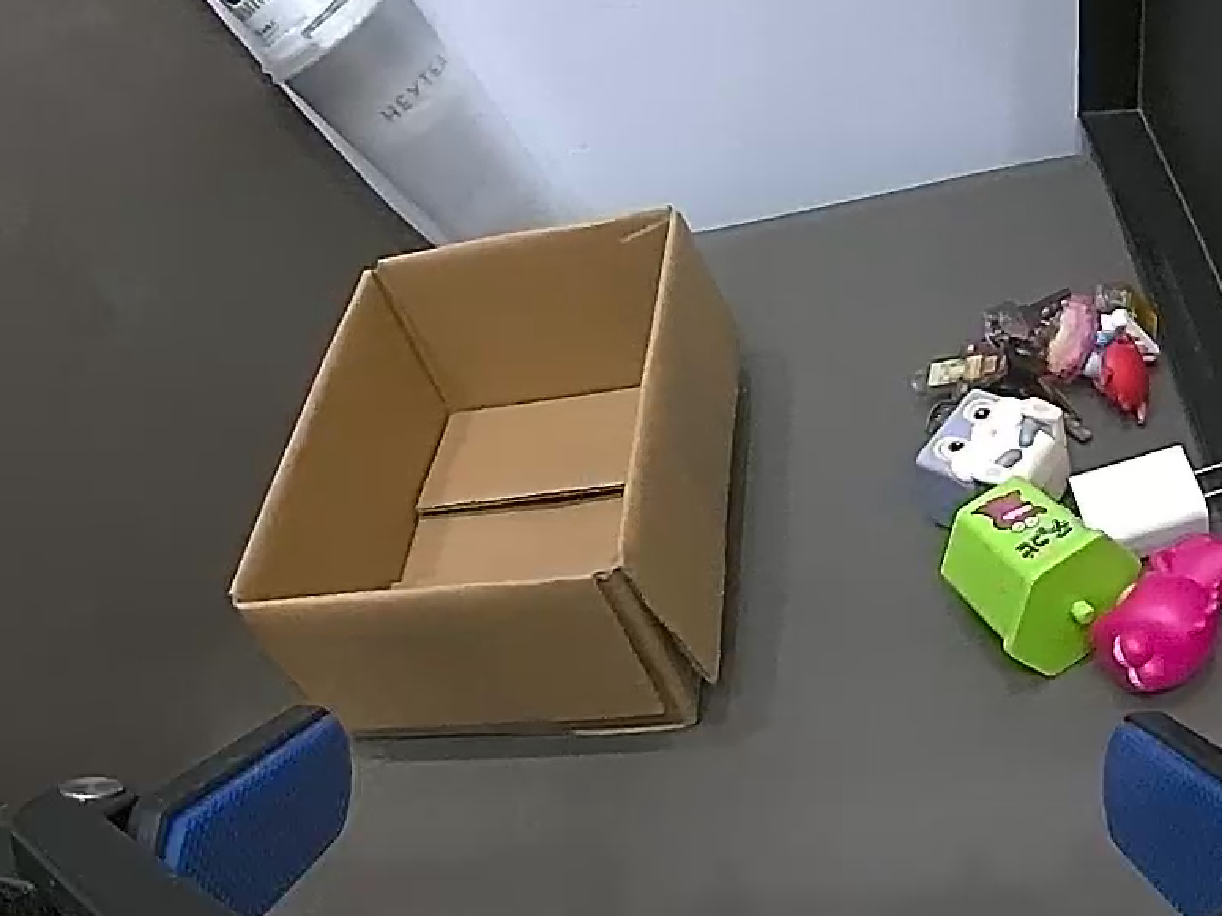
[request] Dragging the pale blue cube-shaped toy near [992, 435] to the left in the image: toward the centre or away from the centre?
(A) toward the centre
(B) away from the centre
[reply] A
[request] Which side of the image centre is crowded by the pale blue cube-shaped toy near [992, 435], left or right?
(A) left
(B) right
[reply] B
